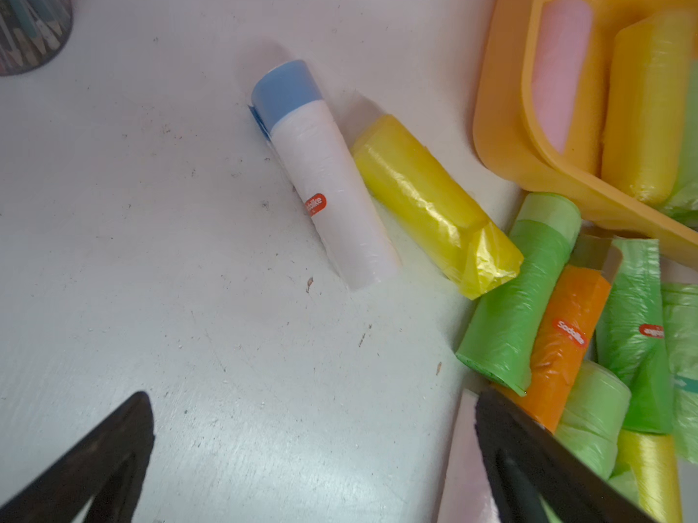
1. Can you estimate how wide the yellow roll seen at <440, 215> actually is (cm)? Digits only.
4.5
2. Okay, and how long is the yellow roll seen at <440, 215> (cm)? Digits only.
13.6
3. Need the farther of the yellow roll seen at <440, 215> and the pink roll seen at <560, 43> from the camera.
pink roll
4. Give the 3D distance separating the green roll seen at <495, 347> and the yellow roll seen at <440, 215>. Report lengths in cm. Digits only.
9.8
